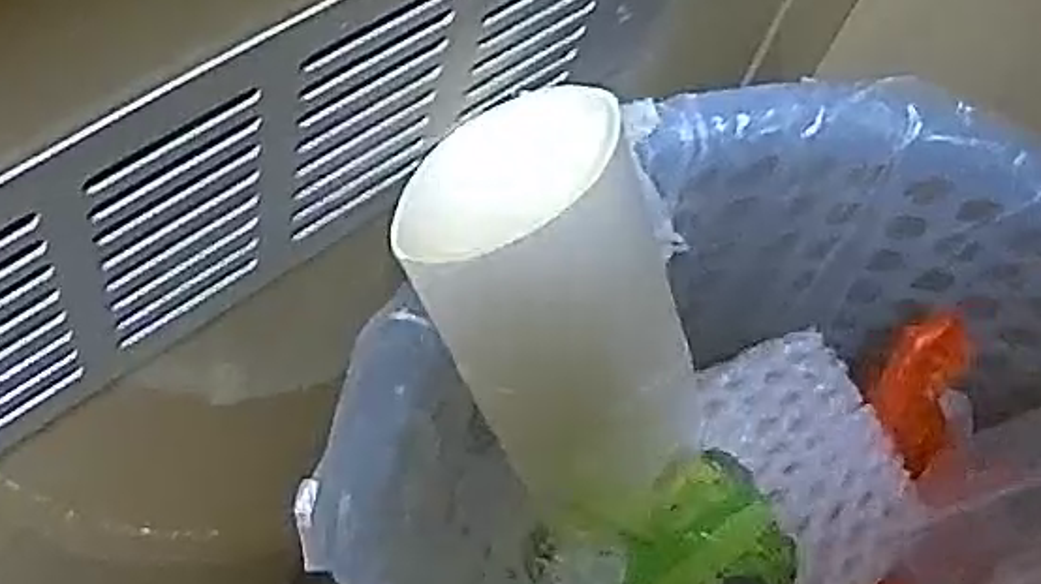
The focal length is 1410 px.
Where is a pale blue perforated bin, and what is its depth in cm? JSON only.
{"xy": [951, 224], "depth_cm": 35.5}
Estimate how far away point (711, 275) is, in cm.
36.0
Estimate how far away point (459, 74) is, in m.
0.27
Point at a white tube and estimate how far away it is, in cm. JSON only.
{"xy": [555, 297], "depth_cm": 26.8}
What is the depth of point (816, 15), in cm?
38.2
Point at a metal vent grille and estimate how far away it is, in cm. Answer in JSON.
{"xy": [123, 241], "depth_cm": 23.2}
